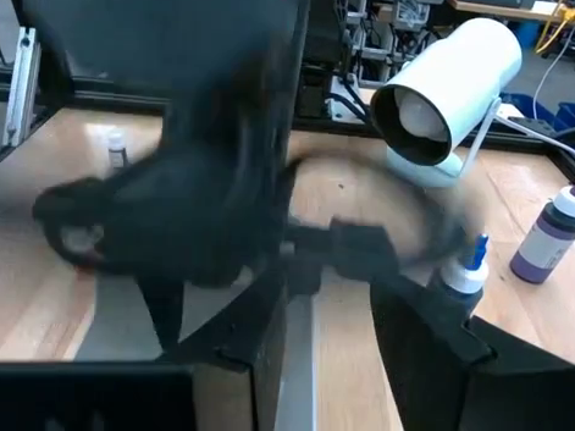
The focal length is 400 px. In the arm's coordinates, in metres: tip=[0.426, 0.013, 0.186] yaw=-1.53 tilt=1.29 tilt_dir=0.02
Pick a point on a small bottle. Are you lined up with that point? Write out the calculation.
Small bottle: pixel (562, 221)
Going straight down, the gripper lands: below the image
Gap right in the image ≈ 0.226 m
Gap up in the image ≈ 0.188 m
Image right, in the arm's axes = (cos(yaw), sin(yaw)) = (cos(-1.53), sin(-1.53)) = (0.041, -0.999)
Image up, in the arm's axes = (-sin(yaw), cos(yaw)) = (0.999, 0.041)
Move = gap right × image right + gap up × image up = 0.226 × (0.041, -0.999) + 0.188 × (0.999, 0.041) = (0.197, -0.218) m
Goal = tip + move = (0.426, 0.013) + (0.197, -0.218) = (0.623, -0.205) m
Distance to move = √(0.197² + (-0.218)²) = 0.294 m
Lined up (within 0.02 m)? 0.294 ≥ 0.02, so no
